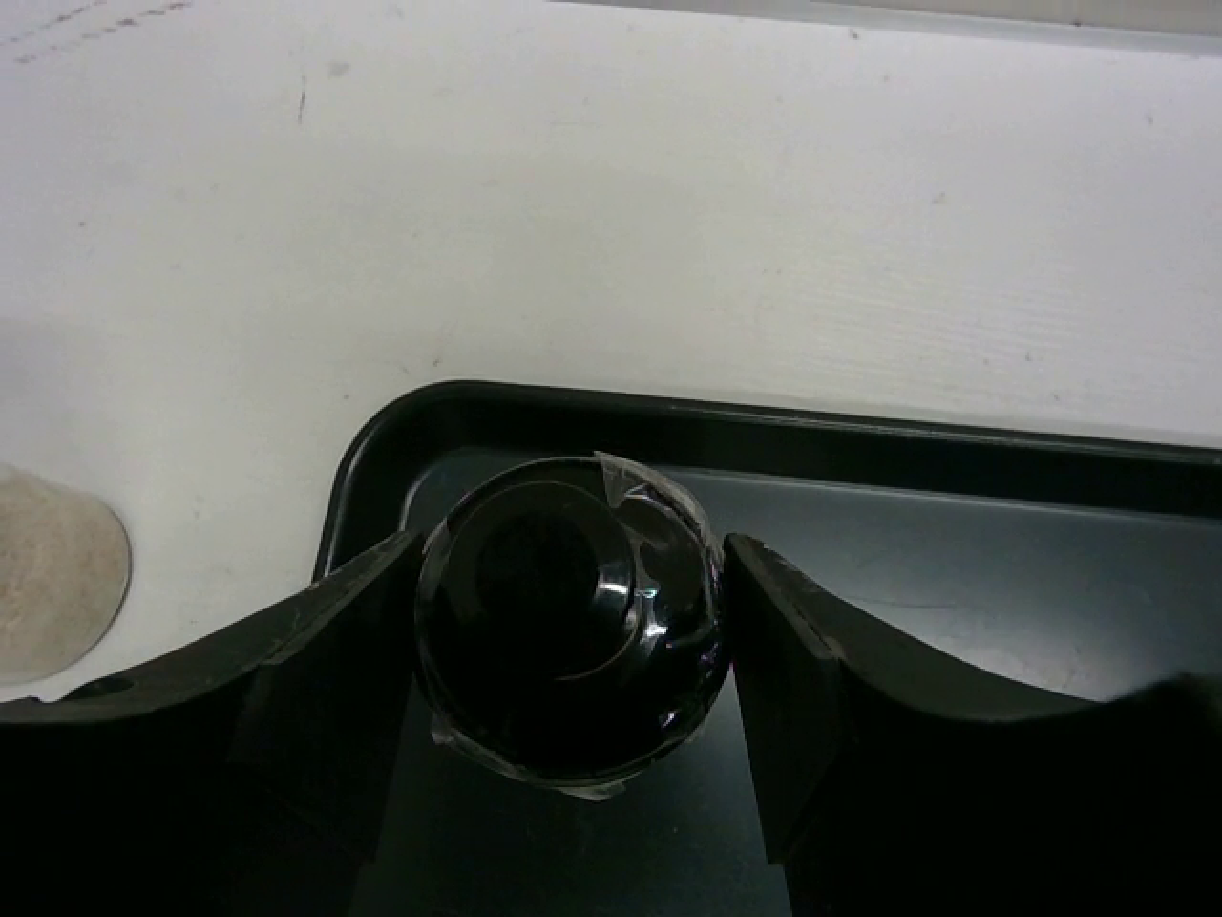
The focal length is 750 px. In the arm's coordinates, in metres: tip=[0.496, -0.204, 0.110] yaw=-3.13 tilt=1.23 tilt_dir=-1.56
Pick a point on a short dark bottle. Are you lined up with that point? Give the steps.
Short dark bottle: at (569, 629)
Spot straight below the gripper: (573, 551)
Error right in the picture ≈ 0.001 m
Error up in the picture ≈ -0.020 m
Picture right, in the arm's axes = (cos(yaw), sin(yaw)) = (cos(-3.13), sin(-3.13)) = (-1.000, -0.012)
Picture up, in the arm's axes = (-sin(yaw), cos(yaw)) = (0.012, -1.000)
Move = error right × picture right + error up × picture up = 0.001 × (-1.000, -0.012) + (-0.020) × (0.012, -1.000) = (-0.001, 0.020) m
Goal = tip + move = (0.496, -0.204) + (-0.001, 0.020) = (0.495, -0.184) m
Distance to move = √((-0.001)² + 0.020²) = 0.02002 m
Lined up (within 0.02 m)? 0.02002 ≥ 0.02, so no
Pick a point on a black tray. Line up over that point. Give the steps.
Black tray: at (1051, 558)
Spot straight below the gripper: (573, 551)
Error right in the picture ≈ 0.149 m
Error up in the picture ≈ 0.018 m
Picture right, in the arm's axes = (cos(yaw), sin(yaw)) = (cos(-3.13), sin(-3.13)) = (-1.000, -0.012)
Picture up, in the arm's axes = (-sin(yaw), cos(yaw)) = (0.012, -1.000)
Move = error right × picture right + error up × picture up = 0.149 × (-1.000, -0.012) + 0.018 × (0.012, -1.000) = (-0.149, -0.020) m
Goal = tip + move = (0.496, -0.204) + (-0.149, -0.020) = (0.347, -0.224) m
Distance to move = √((-0.149)² + (-0.020)²) = 0.150 m
Lined up to begin with (within 0.02 m)? 0.150 ≥ 0.02, so no
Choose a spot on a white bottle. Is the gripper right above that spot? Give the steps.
White bottle: at (65, 554)
Spot straight below the gripper: (573, 551)
Error right in the picture ≈ -0.155 m
Error up in the picture ≈ 0.016 m
Picture right, in the arm's axes = (cos(yaw), sin(yaw)) = (cos(-3.13), sin(-3.13)) = (-1.000, -0.012)
Picture up, in the arm's axes = (-sin(yaw), cos(yaw)) = (0.012, -1.000)
Move = error right × picture right + error up × picture up = -0.155 × (-1.000, -0.012) + 0.016 × (0.012, -1.000) = (0.155, -0.014) m
Goal = tip + move = (0.496, -0.204) + (0.155, -0.014) = (0.651, -0.218) m
Distance to move = √(0.155² + (-0.014)²) = 0.156 m
Lined up (within 0.02 m)? 0.156 ≥ 0.02, so no
